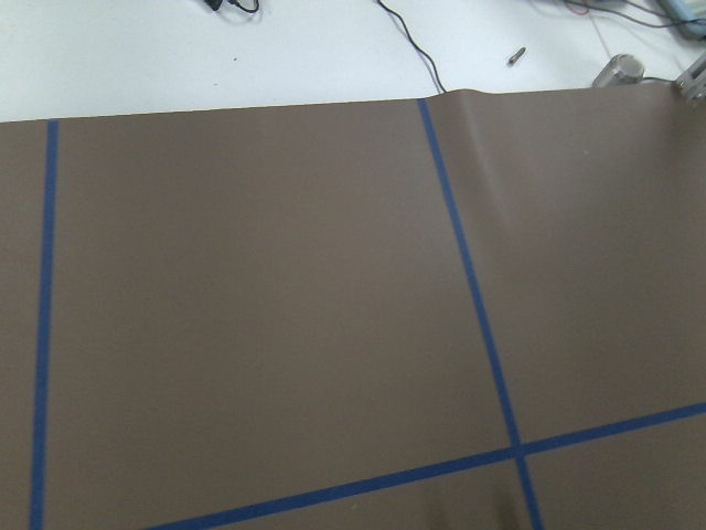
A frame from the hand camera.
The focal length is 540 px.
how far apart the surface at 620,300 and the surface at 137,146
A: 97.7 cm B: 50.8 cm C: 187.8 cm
B: 50.8 cm
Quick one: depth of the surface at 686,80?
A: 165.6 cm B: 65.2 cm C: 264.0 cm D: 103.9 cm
B: 65.2 cm
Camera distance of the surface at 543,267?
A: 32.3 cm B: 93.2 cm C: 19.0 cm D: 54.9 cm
D: 54.9 cm
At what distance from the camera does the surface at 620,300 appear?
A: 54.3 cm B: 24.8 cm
A: 54.3 cm
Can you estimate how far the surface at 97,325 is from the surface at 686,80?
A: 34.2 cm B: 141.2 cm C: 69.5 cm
C: 69.5 cm
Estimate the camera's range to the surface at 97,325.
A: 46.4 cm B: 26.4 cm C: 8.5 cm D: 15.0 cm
A: 46.4 cm
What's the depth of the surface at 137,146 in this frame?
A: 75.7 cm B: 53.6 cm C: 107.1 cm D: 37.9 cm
B: 53.6 cm
